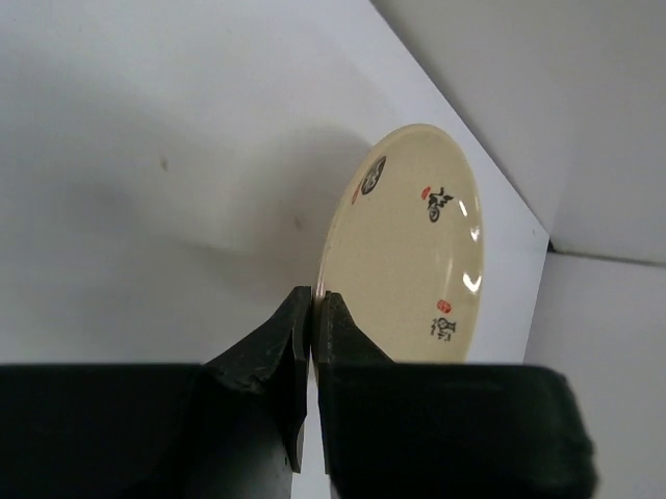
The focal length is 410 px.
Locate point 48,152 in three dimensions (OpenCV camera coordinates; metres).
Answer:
(-0.092, -0.033, 0.130)

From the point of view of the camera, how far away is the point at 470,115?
1.154 ft

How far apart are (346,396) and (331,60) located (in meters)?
0.221

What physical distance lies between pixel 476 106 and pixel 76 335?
1.056ft

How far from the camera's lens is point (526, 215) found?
0.519m

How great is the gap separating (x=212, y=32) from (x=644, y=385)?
0.674m

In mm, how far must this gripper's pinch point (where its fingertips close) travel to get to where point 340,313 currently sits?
34

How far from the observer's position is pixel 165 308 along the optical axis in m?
0.168

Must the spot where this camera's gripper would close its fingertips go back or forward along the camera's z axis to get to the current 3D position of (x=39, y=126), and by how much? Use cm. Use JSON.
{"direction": "back", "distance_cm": 2.2}

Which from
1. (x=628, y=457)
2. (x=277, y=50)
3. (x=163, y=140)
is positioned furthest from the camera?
(x=628, y=457)

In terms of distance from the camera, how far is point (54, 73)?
129mm

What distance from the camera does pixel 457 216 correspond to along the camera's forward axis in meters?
0.232

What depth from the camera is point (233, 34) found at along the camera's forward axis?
17.4 cm

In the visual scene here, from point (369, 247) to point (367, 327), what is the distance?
3.9 cm

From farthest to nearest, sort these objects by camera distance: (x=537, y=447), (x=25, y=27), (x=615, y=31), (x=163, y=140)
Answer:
1. (x=615, y=31)
2. (x=163, y=140)
3. (x=25, y=27)
4. (x=537, y=447)

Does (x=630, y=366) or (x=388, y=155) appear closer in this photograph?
(x=388, y=155)

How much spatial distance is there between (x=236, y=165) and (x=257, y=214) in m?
0.025

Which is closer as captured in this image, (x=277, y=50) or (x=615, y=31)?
(x=277, y=50)

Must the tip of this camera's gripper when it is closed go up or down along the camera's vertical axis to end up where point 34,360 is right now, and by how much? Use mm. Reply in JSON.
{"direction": "down", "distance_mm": 19}

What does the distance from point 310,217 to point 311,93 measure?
65 mm

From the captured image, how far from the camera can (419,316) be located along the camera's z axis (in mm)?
229

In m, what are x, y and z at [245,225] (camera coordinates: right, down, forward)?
(-0.041, -0.013, 0.192)

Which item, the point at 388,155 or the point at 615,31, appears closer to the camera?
the point at 388,155

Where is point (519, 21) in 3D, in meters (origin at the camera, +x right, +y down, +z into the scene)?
(0.109, -0.135, 0.235)

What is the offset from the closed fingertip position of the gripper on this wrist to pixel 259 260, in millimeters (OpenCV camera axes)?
(-30, -13, 52)

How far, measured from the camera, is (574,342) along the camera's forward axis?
2.035 ft

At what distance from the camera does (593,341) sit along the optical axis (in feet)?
1.987
